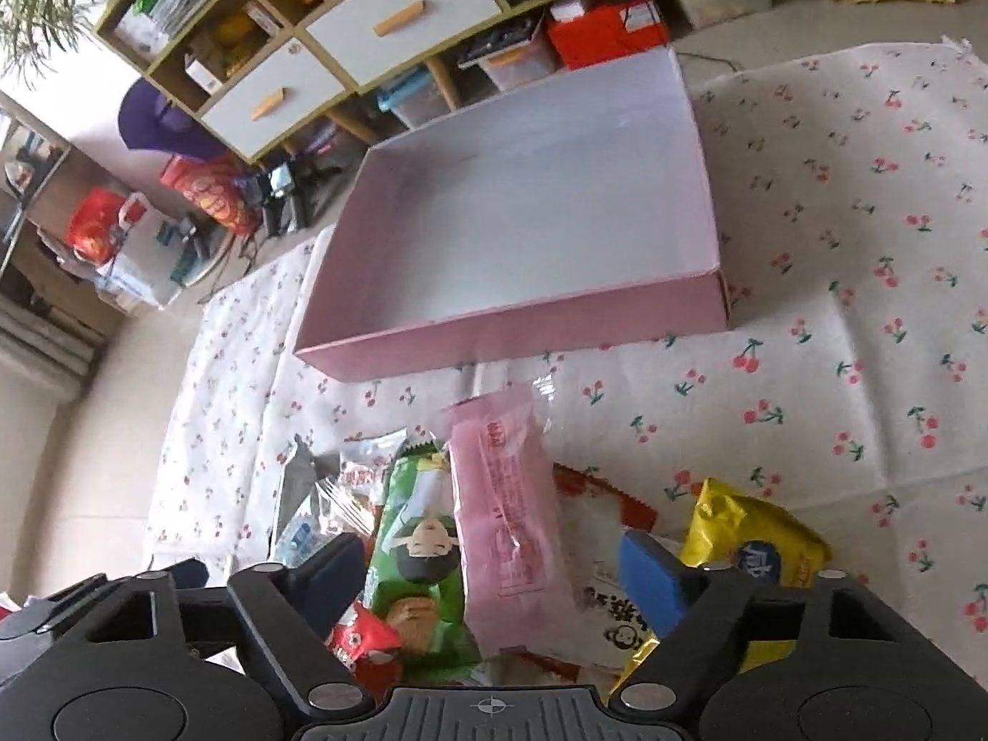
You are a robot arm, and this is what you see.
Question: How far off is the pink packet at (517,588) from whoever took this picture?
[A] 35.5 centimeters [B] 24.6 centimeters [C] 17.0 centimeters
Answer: [C]

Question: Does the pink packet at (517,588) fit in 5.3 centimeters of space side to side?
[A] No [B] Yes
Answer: [B]

